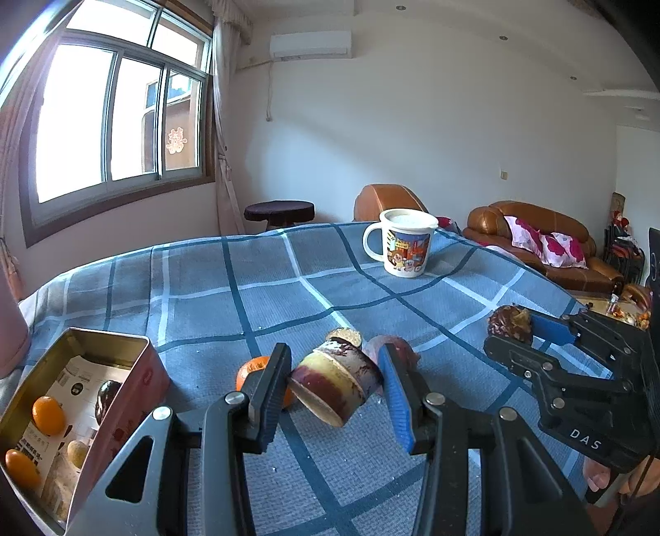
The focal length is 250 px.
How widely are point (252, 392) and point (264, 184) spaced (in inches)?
105.01

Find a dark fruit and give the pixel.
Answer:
[105,398]

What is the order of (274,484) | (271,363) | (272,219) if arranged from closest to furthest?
(271,363) → (274,484) → (272,219)

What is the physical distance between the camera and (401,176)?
2.307 metres

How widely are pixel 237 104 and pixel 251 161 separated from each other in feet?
2.275

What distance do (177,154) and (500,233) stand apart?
297.9 cm

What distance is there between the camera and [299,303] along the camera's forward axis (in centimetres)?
32.8

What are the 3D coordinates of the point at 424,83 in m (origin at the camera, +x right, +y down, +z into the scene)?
(0.926, -2.014, 1.829)

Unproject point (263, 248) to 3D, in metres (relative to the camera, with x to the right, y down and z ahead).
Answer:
(-0.114, -0.059, 0.408)

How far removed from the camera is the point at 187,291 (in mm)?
326

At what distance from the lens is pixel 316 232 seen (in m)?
0.452

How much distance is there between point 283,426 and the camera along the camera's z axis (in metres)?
0.168

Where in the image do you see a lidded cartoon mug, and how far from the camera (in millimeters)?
(406,245), 386 millimeters

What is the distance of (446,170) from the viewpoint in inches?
87.55

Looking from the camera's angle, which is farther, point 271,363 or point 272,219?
point 272,219

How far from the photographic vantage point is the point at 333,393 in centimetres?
9.4

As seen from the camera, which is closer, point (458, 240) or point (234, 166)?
point (458, 240)

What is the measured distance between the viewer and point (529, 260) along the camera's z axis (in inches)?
61.37

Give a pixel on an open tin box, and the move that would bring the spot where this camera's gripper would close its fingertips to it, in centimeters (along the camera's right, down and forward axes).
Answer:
(132, 384), offset (-15.0, 4.0, 0.5)

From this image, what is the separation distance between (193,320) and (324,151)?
94.52 inches
